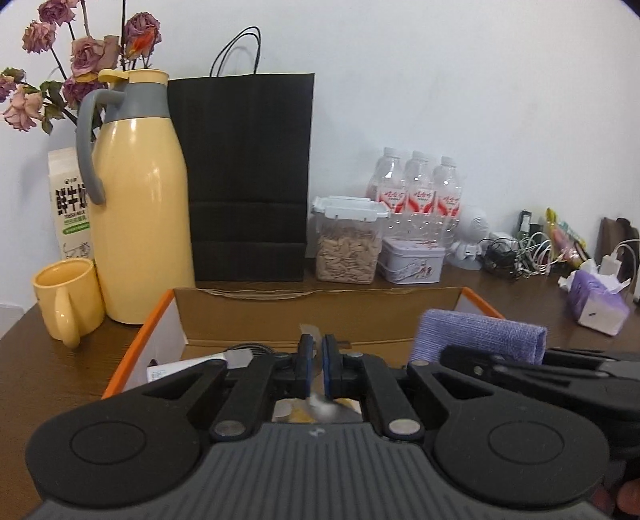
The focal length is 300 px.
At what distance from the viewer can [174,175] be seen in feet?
1.036

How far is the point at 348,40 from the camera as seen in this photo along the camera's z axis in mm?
454

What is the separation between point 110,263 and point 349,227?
34.1 cm

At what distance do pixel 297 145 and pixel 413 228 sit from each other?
0.909 ft

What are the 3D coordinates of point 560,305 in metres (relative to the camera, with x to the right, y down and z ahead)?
(0.477, 0.075, 0.443)

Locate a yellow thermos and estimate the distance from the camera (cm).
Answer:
(140,224), 29.4 cm

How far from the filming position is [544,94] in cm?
52.6

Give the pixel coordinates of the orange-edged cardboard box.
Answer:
[320, 316]

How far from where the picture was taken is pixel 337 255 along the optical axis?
0.473 m

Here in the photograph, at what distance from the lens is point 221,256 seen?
46.4 centimetres

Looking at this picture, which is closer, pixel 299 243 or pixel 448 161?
pixel 299 243

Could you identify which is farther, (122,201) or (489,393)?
(122,201)

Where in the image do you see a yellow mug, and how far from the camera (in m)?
[66, 298], 0.242 m

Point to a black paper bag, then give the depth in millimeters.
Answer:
(246, 180), 430 millimeters

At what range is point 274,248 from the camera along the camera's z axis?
469mm

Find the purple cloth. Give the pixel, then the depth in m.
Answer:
(478,336), 0.170 m

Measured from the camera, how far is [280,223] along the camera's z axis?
1.498 feet

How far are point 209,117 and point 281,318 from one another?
0.319 meters

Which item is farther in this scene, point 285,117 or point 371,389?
point 285,117

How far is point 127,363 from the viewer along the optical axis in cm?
16.9

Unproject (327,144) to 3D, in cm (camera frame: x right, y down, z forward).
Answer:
(1.6, -23.3, 53.3)

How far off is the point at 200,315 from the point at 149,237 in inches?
4.39
